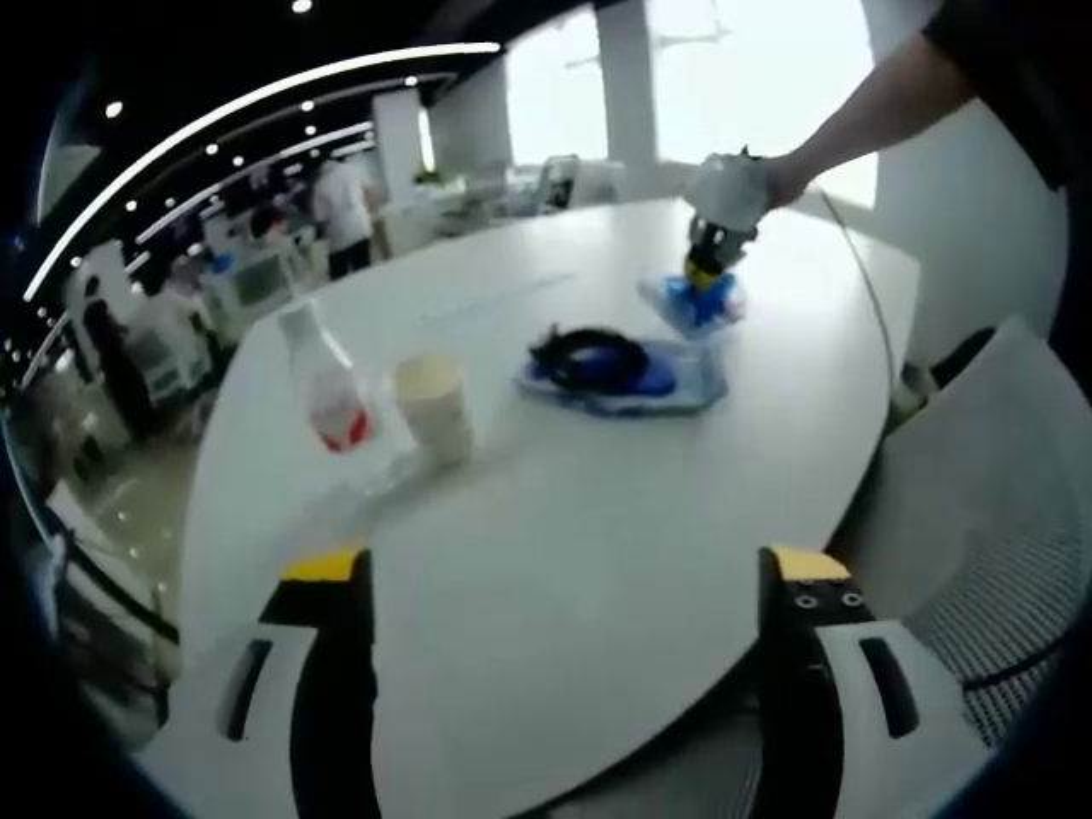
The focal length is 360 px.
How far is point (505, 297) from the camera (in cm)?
59.3
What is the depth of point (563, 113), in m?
2.871
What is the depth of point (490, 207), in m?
2.386
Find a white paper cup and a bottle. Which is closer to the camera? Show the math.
White paper cup: at (437, 376), depth ≈ 28.5 cm
Bottle: at (331, 388), depth ≈ 21.4 cm
Comparison: 21.4 < 28.5
Closer to the camera: bottle
